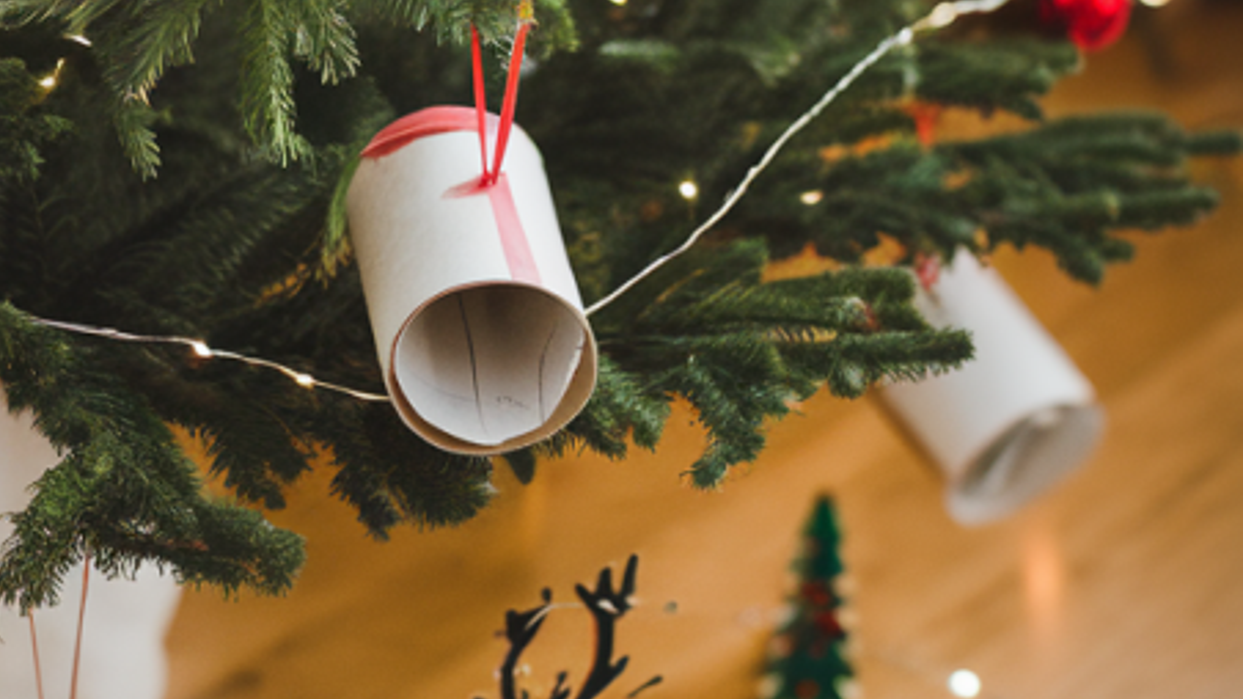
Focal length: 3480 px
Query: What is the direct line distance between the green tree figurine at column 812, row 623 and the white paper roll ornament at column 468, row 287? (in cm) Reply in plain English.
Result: Somewhere around 31.7 centimeters.
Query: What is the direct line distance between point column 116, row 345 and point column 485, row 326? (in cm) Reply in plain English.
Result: Somewhere around 8.7 centimeters.
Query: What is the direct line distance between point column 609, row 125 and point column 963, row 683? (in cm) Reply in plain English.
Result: Somewhere around 25.5 centimeters.
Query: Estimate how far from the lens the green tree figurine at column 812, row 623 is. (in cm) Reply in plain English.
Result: 96.8 centimeters.
